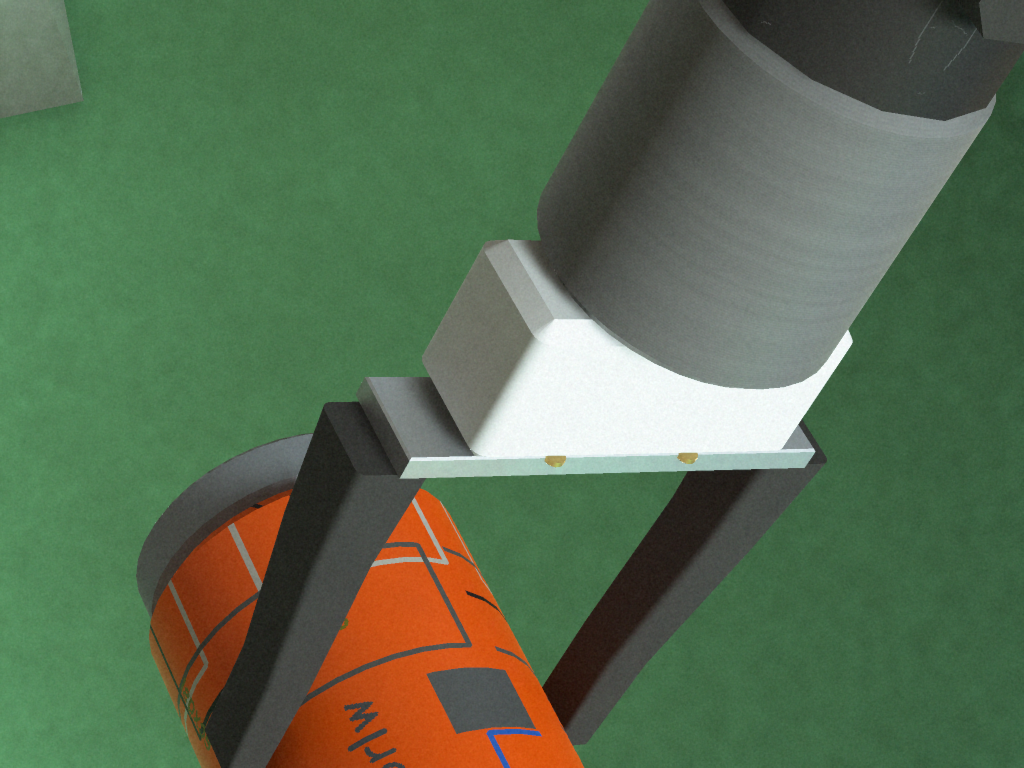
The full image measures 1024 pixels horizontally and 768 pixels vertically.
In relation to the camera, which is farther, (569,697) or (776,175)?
(569,697)

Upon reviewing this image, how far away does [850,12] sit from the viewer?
51.6cm

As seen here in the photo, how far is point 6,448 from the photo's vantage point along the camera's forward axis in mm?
1849

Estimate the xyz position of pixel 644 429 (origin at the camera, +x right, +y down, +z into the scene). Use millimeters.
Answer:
(27, 9, 599)

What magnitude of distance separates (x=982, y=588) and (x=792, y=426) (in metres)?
1.223

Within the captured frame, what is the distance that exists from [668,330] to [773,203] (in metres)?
0.035

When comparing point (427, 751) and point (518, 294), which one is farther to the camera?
point (427, 751)

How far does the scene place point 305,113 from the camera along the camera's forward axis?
6.295 feet

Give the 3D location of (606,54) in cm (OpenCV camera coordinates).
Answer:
(6.1, -21.4, 193.1)

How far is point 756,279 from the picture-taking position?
550 millimetres

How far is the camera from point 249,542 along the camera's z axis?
675 mm

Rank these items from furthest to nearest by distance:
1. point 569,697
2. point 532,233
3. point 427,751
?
point 532,233 → point 569,697 → point 427,751

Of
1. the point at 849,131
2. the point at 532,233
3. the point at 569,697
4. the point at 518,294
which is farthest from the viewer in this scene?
the point at 532,233

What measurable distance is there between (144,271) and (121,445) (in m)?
0.116

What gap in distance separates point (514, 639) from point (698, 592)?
0.046m

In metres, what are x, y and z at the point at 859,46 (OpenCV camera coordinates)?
(0.061, -0.059, 0.520)

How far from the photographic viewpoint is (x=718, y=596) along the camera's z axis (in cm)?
181.6

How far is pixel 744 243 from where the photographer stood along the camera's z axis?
0.546 meters

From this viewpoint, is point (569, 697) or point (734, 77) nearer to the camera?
point (734, 77)

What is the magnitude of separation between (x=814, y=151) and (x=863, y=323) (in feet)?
4.428

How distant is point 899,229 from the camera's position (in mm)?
554

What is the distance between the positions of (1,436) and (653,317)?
52.67 inches

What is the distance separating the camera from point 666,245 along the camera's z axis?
55.1 centimetres
